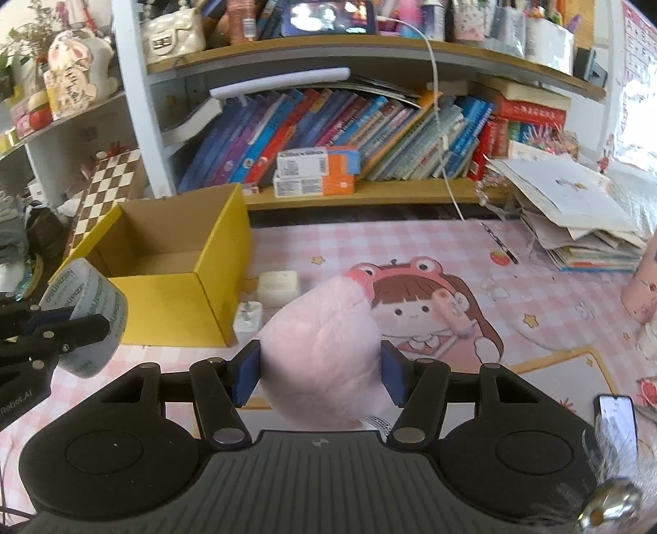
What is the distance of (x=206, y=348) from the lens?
0.347m

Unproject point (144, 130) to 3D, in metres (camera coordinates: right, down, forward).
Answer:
(-0.293, -0.243, 0.417)

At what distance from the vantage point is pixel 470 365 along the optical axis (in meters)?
0.304

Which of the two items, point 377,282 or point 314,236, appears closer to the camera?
point 377,282

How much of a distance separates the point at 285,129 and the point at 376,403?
1.701 ft

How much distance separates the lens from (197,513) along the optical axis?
0.034 m

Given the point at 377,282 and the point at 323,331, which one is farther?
the point at 377,282

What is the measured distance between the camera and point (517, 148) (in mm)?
505

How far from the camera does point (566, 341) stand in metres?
0.303

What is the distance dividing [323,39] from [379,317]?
40.9cm

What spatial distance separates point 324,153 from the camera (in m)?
0.502

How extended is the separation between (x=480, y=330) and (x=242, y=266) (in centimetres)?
33.7

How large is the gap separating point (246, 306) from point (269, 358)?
0.215m

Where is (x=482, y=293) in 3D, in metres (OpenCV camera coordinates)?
(0.231, 0.027, 0.388)

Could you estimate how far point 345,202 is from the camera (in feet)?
1.772

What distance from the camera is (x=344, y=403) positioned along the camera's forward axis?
11.6 centimetres

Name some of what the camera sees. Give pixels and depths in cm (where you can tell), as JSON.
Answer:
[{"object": "bookshelf", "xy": [328, 123], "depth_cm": 51.3}, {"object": "tape roll", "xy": [105, 350], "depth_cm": 17.0}, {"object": "white block", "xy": [279, 286], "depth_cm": 38.5}, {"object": "phone", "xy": [616, 415]}, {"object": "pink stick", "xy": [451, 314], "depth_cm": 34.8}, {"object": "pink plush toy", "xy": [320, 350], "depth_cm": 11.7}]

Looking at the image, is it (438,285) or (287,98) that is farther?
(287,98)
